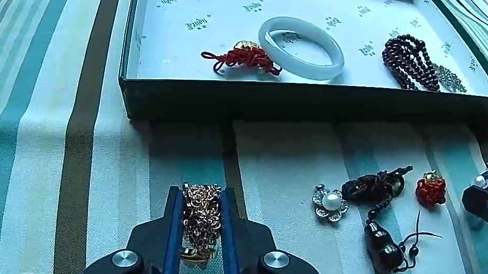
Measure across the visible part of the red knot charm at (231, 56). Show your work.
Physical size: about 4.8 cm
Endpoints: (201, 55), (269, 58)
Size in the image = sqrt((269 - 201)^2 + (58 - 55)^2) = 68 px
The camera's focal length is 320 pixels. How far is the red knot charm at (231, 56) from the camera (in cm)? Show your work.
Distance = focal length * physical size / size in the image = 320 * 4.8 / 68 = 22.6 cm
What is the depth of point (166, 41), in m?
0.235
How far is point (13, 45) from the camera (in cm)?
22.4
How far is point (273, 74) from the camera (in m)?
0.217
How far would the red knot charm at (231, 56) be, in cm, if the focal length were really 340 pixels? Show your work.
Distance = focal length * physical size / size in the image = 340 * 4.8 / 68 = 24.0 cm
